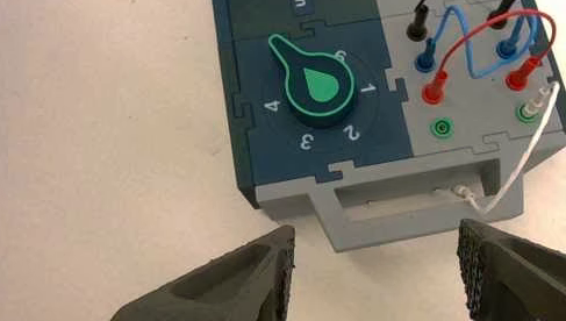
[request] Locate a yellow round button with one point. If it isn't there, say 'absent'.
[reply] absent
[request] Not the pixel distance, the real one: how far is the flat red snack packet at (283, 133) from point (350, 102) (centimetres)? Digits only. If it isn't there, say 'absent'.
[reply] absent
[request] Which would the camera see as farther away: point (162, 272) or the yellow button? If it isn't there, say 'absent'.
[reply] absent
[request] Which one is more distant from the lens: point (284, 186) or point (126, 242)?
[reply] point (126, 242)
[request] The green knob at (321, 88) from point (486, 275), distance (centimetres)? Digits only. If it isn't there, say 'absent'.
[reply] 19.6
